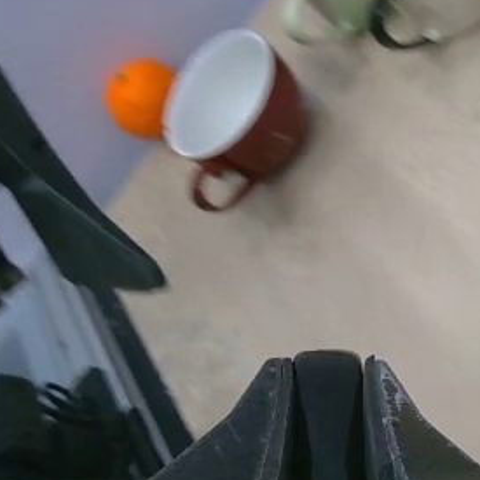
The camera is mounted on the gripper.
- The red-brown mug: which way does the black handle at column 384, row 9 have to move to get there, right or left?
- left
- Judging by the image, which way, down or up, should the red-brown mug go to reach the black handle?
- up
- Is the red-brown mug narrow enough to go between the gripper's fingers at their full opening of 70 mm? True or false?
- false
